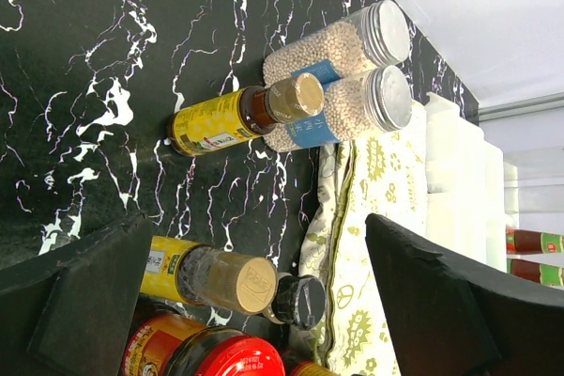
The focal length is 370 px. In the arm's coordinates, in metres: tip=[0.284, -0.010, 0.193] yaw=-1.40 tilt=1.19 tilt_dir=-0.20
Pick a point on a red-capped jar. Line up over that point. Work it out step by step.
Red-capped jar: at (175, 355)
Going straight down, the gripper lands at: (101, 225)
Gap right in the image ≈ 0.014 m
Gap up in the image ≈ -0.076 m
Image right, in the arm's axes = (cos(yaw), sin(yaw)) = (cos(-1.40), sin(-1.40)) = (0.170, -0.985)
Image up, in the arm's axes = (-sin(yaw), cos(yaw)) = (0.985, 0.170)
Move = gap right * image right + gap up * image up = 0.014 * (0.170, -0.985) + (-0.076) * (0.985, 0.170) = (-0.072, -0.027) m
New position = tip + move = (0.284, -0.010) + (-0.072, -0.027) = (0.212, -0.037) m
Distance to move = sqrt((-0.072)^2 + (-0.027)^2) = 0.077 m
Lined up before moving (within 0.02 m)? 0.077 >= 0.02, so no
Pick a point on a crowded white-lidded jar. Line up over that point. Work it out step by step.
Crowded white-lidded jar: at (369, 101)
Going straight down, the gripper lands at: (101, 225)
Gap right in the image ≈ 0.161 m
Gap up in the image ≈ 0.105 m
Image right, in the arm's axes = (cos(yaw), sin(yaw)) = (cos(-1.40), sin(-1.40)) = (0.170, -0.985)
Image up, in the arm's axes = (-sin(yaw), cos(yaw)) = (0.985, 0.170)
Move = gap right * image right + gap up * image up = 0.161 * (0.170, -0.985) + 0.105 * (0.985, 0.170) = (0.131, -0.141) m
New position = tip + move = (0.284, -0.010) + (0.131, -0.141) = (0.415, -0.151) m
Distance to move = sqrt(0.131^2 + (-0.141)^2) = 0.192 m
Lined up before moving (within 0.02 m)? 0.192 >= 0.02, so no
